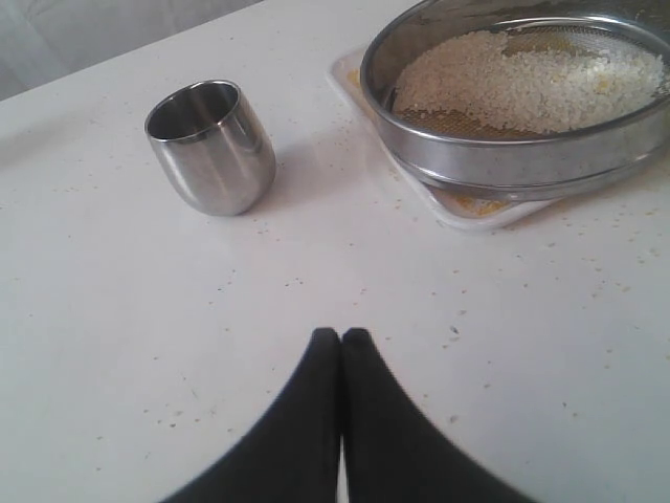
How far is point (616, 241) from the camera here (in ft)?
0.907

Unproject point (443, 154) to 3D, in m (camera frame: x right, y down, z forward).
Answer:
(0.060, -0.041, 0.283)

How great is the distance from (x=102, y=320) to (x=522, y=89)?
323mm

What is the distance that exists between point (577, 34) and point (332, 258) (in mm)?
246

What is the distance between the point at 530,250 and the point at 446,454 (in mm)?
236

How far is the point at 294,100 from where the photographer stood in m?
0.461

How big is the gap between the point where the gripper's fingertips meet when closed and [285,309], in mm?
184

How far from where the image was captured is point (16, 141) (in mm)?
559

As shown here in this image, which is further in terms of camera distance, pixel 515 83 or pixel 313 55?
pixel 313 55

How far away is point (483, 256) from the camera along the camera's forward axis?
29.1 cm

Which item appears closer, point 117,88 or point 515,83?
point 515,83

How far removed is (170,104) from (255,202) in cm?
8.9

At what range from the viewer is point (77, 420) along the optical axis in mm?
286

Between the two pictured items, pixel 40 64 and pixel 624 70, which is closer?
pixel 624 70

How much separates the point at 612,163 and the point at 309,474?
255 millimetres

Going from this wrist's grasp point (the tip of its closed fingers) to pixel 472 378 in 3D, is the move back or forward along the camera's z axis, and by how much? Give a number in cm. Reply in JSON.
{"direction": "forward", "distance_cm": 12.5}

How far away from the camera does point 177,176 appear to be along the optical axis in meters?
0.338

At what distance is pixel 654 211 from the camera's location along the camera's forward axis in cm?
28.3

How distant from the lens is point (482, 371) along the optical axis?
0.245 m

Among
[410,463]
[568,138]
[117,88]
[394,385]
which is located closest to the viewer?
[410,463]

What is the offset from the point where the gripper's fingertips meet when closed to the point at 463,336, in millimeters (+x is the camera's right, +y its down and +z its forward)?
(63, 23, 140)

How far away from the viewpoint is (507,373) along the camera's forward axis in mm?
242

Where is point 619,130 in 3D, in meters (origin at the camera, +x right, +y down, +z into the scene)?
(0.135, -0.047, 0.247)

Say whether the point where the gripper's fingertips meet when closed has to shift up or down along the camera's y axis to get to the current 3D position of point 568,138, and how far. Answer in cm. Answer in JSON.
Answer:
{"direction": "up", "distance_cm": 7.5}

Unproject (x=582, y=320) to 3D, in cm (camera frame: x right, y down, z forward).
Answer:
(12.0, 4.4, 25.1)

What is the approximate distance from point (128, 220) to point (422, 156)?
9.39 inches

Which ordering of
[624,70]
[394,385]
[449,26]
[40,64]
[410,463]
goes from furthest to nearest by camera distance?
[40,64], [449,26], [624,70], [394,385], [410,463]
